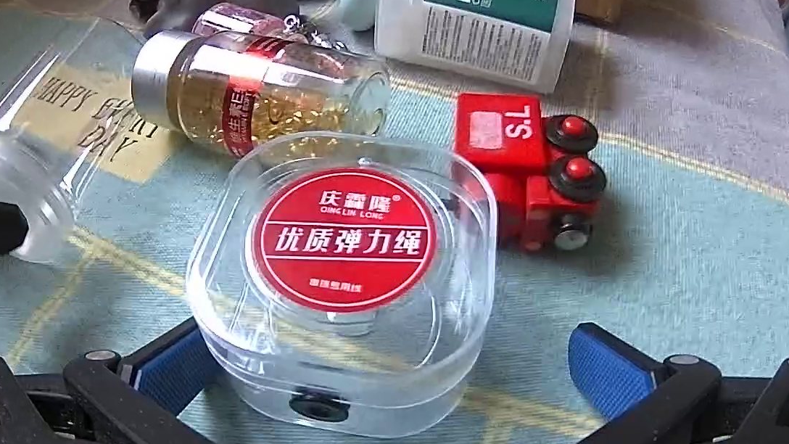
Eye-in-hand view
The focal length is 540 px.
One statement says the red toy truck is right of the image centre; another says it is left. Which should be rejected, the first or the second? The second
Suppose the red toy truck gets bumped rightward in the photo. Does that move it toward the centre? No
